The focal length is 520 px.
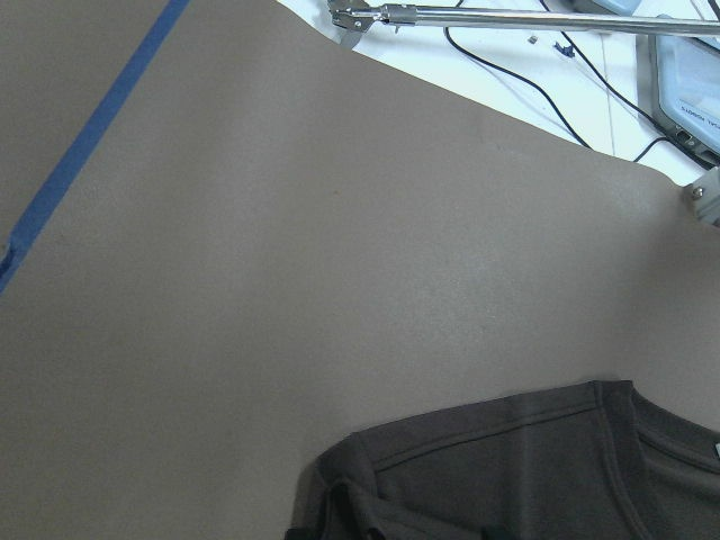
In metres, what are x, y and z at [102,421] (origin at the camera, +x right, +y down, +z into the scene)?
(-0.097, 0.056, 0.197)

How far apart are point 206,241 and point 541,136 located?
0.242m

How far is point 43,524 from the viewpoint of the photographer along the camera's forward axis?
17.7cm

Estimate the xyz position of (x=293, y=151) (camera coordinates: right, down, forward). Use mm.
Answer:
(-37, -67, 286)

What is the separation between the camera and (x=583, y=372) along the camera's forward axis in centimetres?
27.9

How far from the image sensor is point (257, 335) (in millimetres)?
232

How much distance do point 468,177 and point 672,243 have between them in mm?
152

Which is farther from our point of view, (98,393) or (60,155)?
(60,155)

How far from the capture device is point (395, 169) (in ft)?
0.997

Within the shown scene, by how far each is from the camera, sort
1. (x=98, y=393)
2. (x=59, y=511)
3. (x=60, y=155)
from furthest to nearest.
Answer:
(x=60, y=155), (x=98, y=393), (x=59, y=511)

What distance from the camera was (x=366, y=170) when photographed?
297 millimetres

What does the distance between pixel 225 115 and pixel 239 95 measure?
0.018 meters

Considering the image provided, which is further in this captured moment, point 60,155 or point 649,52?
point 649,52

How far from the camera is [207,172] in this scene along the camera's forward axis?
0.862 ft

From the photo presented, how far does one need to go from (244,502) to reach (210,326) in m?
0.073

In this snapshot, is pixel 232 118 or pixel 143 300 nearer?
pixel 143 300

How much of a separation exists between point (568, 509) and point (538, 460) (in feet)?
0.079

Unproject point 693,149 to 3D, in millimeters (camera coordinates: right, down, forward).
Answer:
(382, -142, 597)

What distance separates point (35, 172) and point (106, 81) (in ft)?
0.215

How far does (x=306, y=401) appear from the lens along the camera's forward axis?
225 millimetres

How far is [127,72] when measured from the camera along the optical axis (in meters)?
0.276

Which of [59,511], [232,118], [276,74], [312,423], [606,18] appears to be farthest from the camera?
[606,18]

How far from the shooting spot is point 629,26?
0.589m
